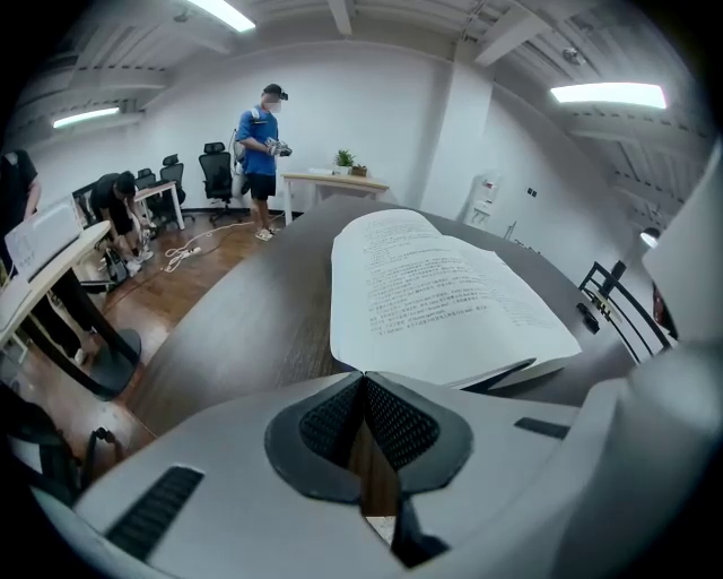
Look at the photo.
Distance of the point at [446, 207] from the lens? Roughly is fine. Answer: 2158 mm.
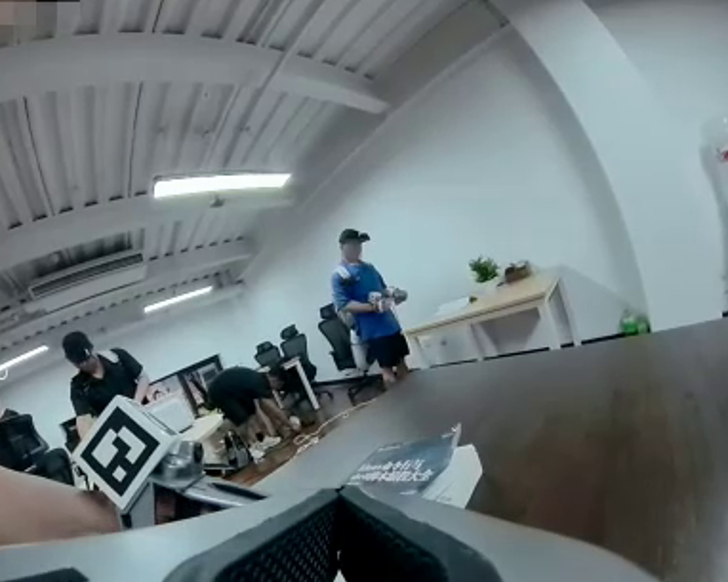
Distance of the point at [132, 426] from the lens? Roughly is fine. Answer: 156 mm.
